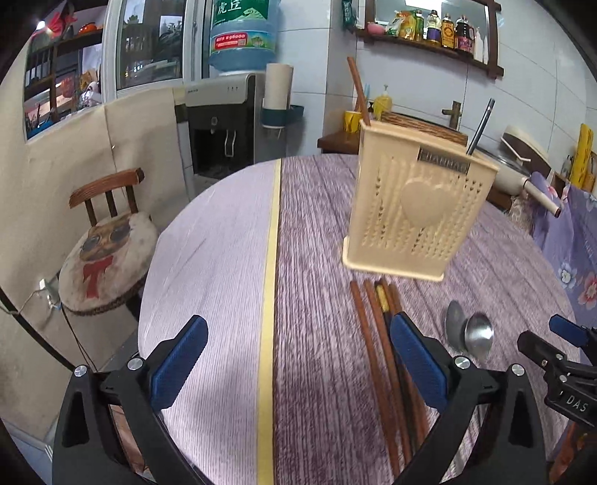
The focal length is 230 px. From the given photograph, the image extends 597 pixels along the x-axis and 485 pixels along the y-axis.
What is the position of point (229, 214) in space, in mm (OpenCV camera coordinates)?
(-104, -53, 327)

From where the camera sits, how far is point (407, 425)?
119 millimetres

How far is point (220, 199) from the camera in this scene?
365 millimetres

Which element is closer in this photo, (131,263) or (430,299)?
(430,299)

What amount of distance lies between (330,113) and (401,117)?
1.007ft

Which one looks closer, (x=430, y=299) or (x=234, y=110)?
(x=430, y=299)

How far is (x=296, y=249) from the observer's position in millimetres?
275

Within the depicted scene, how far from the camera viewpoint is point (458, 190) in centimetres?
16.6

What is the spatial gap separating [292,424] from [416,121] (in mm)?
846

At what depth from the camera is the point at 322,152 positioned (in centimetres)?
85.9

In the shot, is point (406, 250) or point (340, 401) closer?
point (340, 401)

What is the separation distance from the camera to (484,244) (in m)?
0.311

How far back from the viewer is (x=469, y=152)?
0.604ft

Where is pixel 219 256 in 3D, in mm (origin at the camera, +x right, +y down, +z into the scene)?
(-93, 7, 258)

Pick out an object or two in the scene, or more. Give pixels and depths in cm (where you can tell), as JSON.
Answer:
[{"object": "wooden chair", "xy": [108, 239], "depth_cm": 43.1}, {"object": "wooden handle", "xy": [410, 367]}, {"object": "beige slotted utensil holder", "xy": [417, 209], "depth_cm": 19.0}, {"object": "water dispenser", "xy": [224, 123]}, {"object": "purple-grained table", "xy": [320, 239], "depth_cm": 29.3}]

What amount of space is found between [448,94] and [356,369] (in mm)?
1251

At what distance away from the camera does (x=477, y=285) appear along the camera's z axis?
0.235 meters

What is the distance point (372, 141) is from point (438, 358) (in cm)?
15.9
